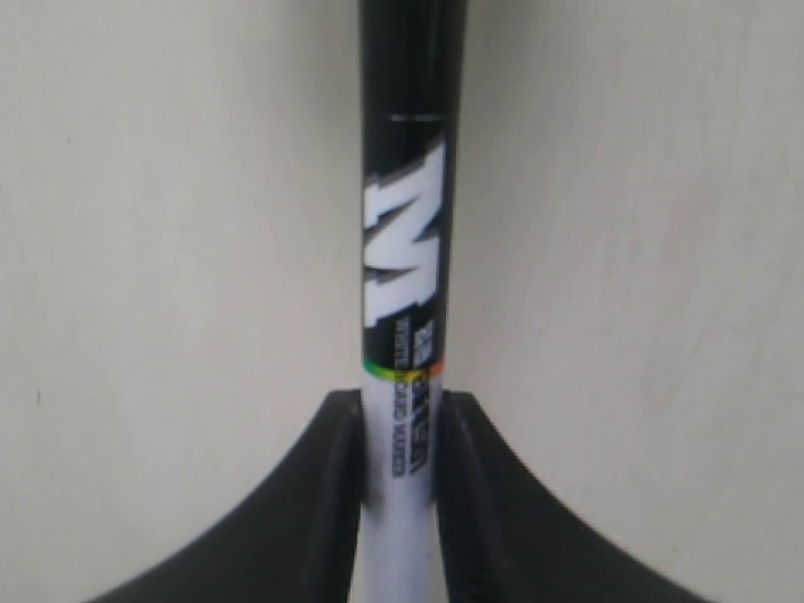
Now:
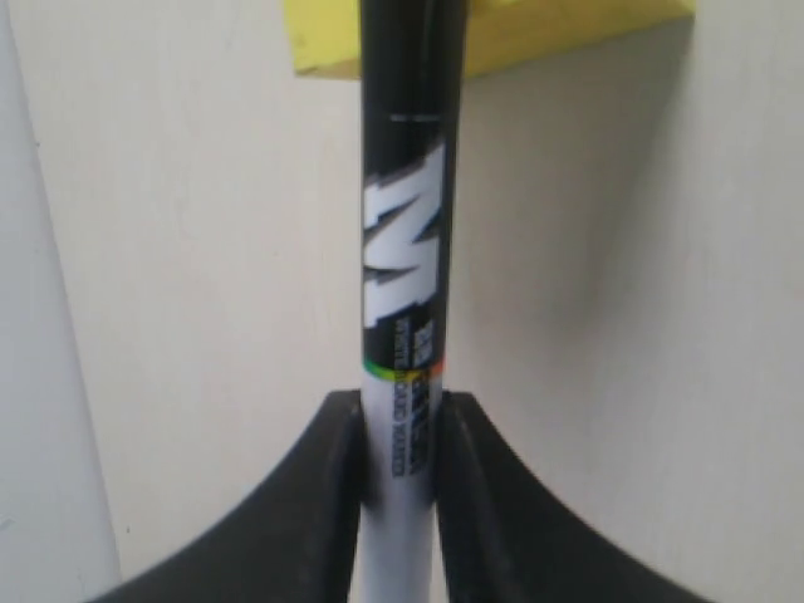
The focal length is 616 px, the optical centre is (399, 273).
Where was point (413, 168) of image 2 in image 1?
moved
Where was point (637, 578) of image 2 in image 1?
on the gripper
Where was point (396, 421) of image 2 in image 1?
moved
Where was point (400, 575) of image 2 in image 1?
moved
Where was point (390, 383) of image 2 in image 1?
moved
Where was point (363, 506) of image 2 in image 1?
moved
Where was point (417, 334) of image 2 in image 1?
moved
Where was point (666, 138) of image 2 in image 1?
out of view
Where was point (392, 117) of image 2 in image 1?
moved
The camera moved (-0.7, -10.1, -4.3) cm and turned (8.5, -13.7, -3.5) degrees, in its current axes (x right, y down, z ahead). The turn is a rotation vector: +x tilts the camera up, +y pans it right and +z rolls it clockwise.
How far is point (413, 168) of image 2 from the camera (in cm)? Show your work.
Same point in image 1: it moved, so can't triangulate
Depth by eye ≈ 8.1 cm
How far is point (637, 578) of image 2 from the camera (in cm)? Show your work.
Same point in image 1: it moves with the camera, so can't triangulate
Depth by eye ≈ 6.3 cm
